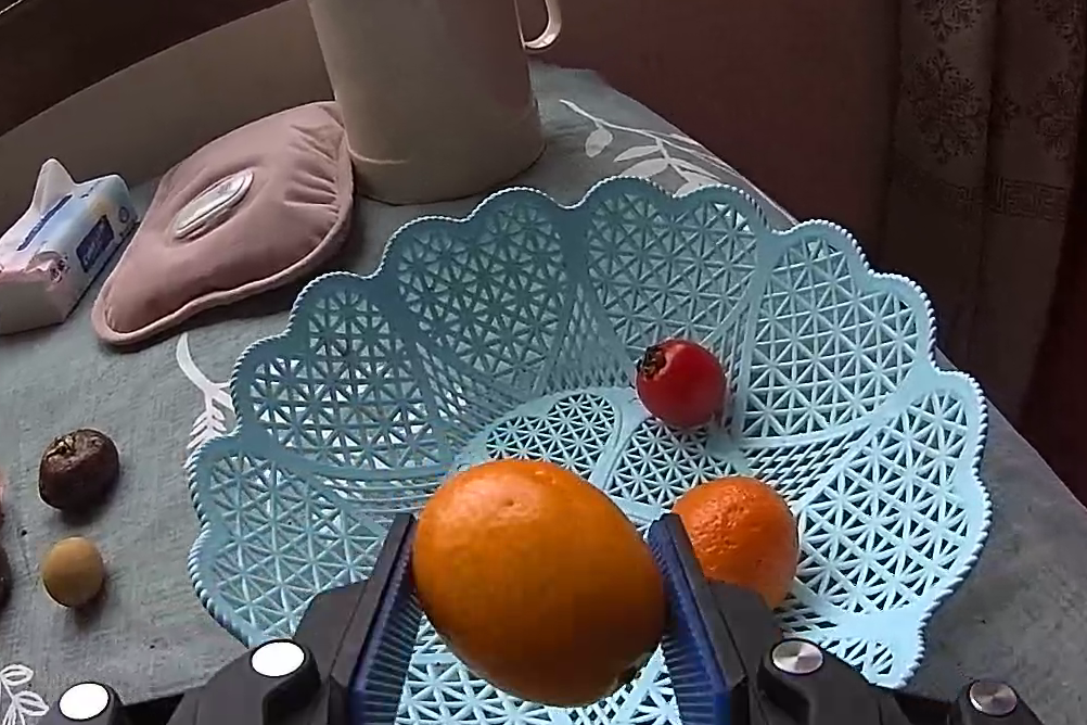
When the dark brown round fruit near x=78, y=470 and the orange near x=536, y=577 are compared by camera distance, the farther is the dark brown round fruit.
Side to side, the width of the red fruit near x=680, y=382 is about 3.2 centimeters.
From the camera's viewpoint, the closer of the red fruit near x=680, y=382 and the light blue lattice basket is the red fruit.
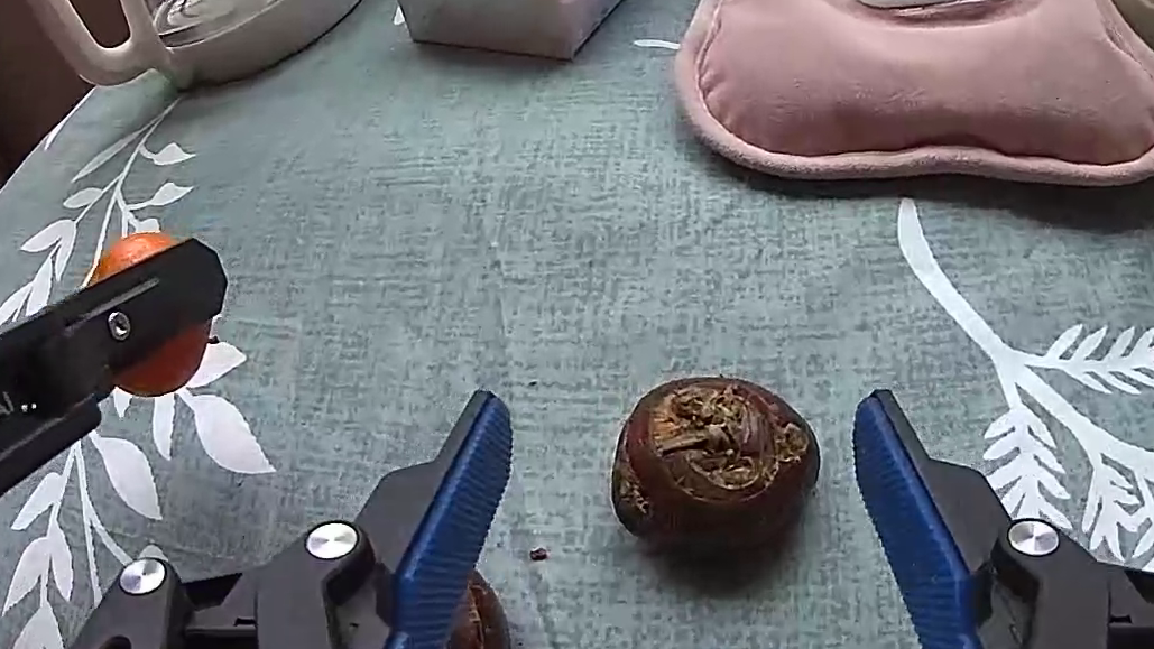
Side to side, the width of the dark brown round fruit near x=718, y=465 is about 4.1 centimeters.
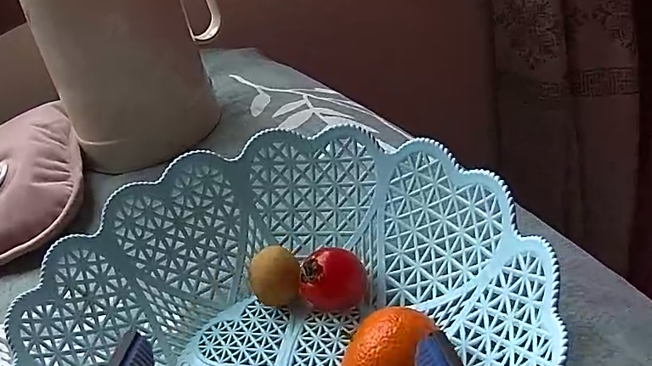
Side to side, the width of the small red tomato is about 2.9 centimeters.
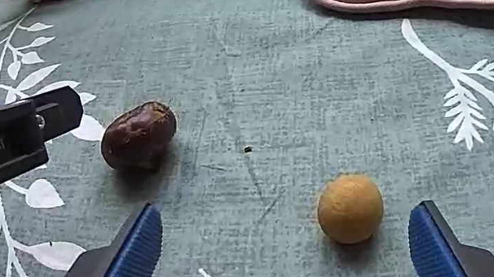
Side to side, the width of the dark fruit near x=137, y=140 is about 2.9 centimeters.
